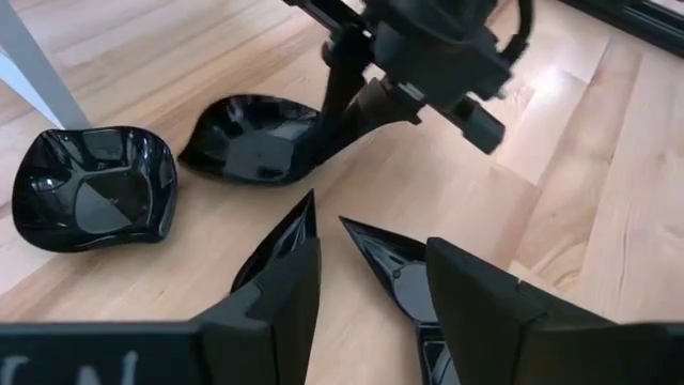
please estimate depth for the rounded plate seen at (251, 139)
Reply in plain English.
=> The rounded plate seen at (251, 139) lies at roughly 0.259 m from the camera.
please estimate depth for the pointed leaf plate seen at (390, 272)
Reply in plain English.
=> The pointed leaf plate seen at (390, 272) lies at roughly 0.219 m from the camera.
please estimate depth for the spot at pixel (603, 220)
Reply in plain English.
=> The spot at pixel (603, 220) lies at roughly 0.289 m from the camera.
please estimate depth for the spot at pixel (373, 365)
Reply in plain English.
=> The spot at pixel (373, 365) lies at roughly 0.202 m from the camera.
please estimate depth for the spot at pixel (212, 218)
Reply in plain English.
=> The spot at pixel (212, 218) lies at roughly 0.235 m from the camera.
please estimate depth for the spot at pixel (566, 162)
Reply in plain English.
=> The spot at pixel (566, 162) lies at roughly 0.320 m from the camera.
